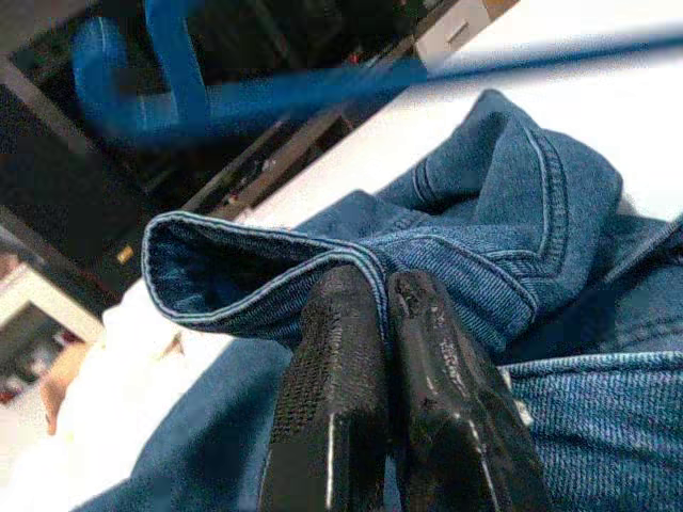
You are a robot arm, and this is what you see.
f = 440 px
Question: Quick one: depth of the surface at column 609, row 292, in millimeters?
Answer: Approximately 151 mm

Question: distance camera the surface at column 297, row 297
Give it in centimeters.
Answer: Approximately 10.5 cm

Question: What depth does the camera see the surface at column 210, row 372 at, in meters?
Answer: Approximately 0.262 m

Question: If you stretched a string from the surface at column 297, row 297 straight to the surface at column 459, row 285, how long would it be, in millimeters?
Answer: Approximately 41 mm

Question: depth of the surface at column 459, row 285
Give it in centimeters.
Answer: Approximately 11.1 cm

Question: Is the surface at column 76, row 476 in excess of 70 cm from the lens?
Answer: No

